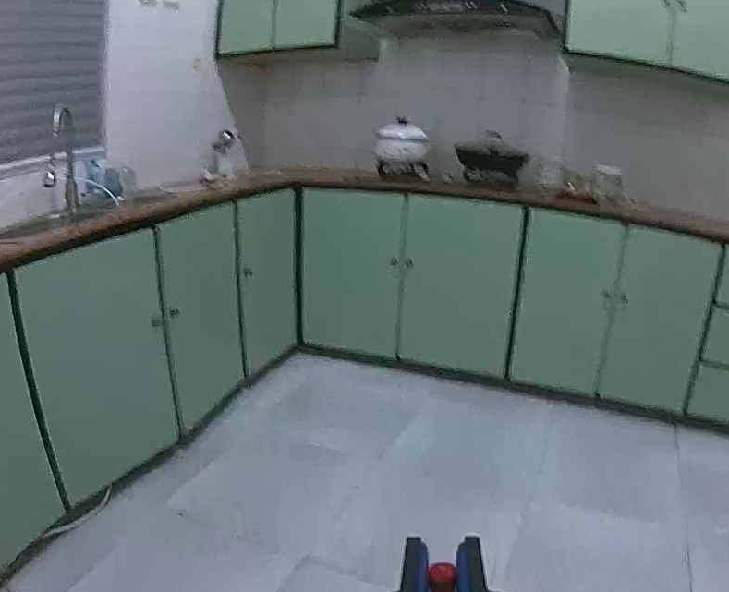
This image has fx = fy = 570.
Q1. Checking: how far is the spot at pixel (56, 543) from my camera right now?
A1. 1.30 meters or so.

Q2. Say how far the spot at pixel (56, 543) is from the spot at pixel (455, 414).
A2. I get 1.43 meters.

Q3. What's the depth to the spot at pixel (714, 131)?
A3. Estimated at 2.07 meters.

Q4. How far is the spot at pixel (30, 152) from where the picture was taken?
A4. About 1.70 meters.

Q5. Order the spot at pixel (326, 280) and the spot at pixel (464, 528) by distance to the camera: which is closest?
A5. Pretty sure it's the spot at pixel (464, 528).

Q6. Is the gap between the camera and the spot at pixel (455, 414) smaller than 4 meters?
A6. yep

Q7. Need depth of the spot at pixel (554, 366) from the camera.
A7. Approximately 2.11 meters.

